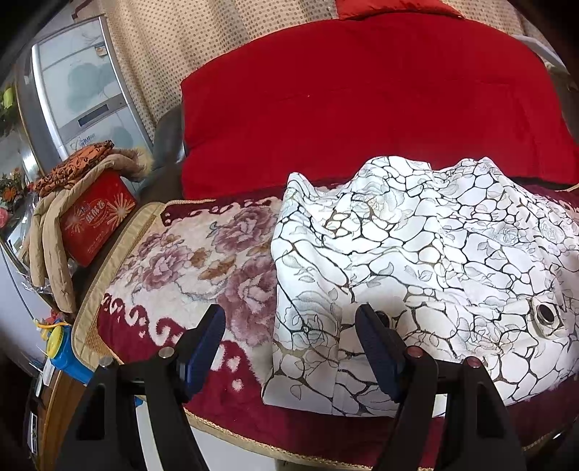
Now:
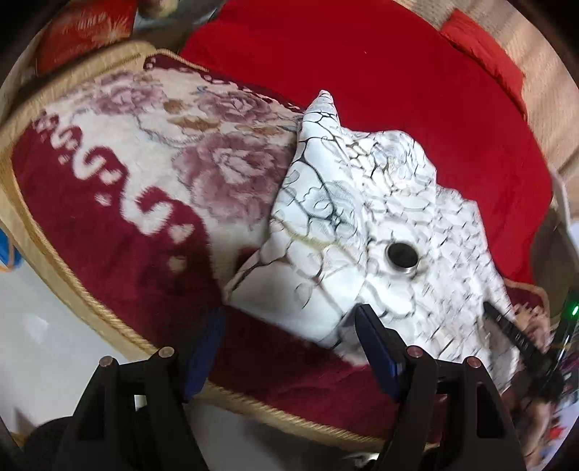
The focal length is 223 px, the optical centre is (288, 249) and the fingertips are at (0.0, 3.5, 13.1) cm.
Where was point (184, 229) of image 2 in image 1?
[234, 360]
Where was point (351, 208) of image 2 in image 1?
[314, 313]
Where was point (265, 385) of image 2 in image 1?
[327, 446]
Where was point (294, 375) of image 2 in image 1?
[344, 435]
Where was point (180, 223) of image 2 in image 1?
[232, 356]
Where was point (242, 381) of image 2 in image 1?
[311, 447]
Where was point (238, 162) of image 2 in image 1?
[255, 291]
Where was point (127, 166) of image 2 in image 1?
[186, 327]
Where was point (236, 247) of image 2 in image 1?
[269, 361]
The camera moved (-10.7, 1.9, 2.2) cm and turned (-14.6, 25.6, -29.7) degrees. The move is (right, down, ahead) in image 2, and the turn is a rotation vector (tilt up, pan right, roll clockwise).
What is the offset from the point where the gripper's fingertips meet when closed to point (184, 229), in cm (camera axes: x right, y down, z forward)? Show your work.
Match in image 1: (234, 360)
Lens distortion: too large to triangulate
Estimated depth ≈ 15.9 cm
Right of the camera ≈ -8.1 cm
Down from the camera ≈ -1.6 cm
From the fingertips = (right, down, depth) − fingertips = (-8.1, -1.6, 15.9) − (0.0, 3.5, 13.1) = (-8.1, -5.1, 2.8) cm
Is that point where the fingertips would close? no
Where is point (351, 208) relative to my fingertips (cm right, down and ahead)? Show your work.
Match in image 1: (314, 313)
Lens distortion: small
Corrected for the turn = (314, 313) rotated by (14.6, -25.6, 29.7) degrees = (194, 237)
Shift in x = 194 − 351 = -157 px
Pixels from centre = 194 − 288 = -94 px
Depth = (focal length × move right − pixels from centre × move ahead) / shift = (223 × (-10.7) − (-94) × 2.2) / (-157) = (-2386.1 − (-206.8)) / (-157) = -2179.3 / (-157) = 13.9 cm
Right of the camera ≈ 4.1 cm
Down from the camera ≈ -2.7 cm
From the fingertips = (right, down, depth) − fingertips = (4.1, -2.7, 13.9) − (0.0, 3.5, 13.1) = (4.1, -6.2, 0.8) cm
Is that point where the fingertips would close? no
